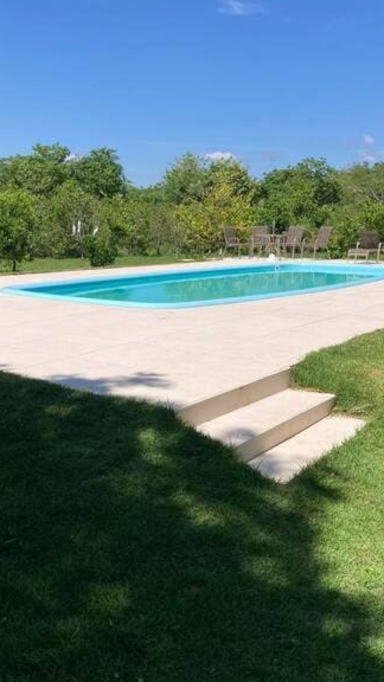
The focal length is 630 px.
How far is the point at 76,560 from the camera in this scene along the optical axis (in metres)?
2.22

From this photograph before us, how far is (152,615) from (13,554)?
23.1 inches

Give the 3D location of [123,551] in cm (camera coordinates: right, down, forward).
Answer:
(-25, 78, 232)

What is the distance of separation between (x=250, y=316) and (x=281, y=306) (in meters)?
1.14

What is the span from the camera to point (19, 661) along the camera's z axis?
5.66 ft

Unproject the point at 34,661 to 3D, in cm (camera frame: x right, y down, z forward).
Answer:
(-44, 90, 173)

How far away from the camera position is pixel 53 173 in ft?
128

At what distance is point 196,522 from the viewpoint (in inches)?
102

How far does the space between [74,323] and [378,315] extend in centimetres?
360

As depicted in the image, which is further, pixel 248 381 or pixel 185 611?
pixel 248 381

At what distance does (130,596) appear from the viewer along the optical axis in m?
2.06

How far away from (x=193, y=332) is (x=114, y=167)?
37.7 m

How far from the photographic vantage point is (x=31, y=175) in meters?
38.2

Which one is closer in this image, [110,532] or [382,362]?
[110,532]

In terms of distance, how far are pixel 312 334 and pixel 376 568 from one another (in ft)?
12.4

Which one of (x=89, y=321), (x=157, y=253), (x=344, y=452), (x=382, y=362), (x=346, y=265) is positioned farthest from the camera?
(x=157, y=253)

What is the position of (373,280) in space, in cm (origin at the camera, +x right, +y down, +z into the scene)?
(344, -115, 1190)

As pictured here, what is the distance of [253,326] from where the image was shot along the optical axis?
6452 millimetres

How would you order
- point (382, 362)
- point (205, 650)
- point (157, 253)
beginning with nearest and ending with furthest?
point (205, 650) < point (382, 362) < point (157, 253)

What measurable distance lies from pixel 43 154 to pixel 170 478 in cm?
4251

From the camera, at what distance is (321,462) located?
3.43 m

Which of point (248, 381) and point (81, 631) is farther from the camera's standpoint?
point (248, 381)

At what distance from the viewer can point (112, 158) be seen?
42.1 m
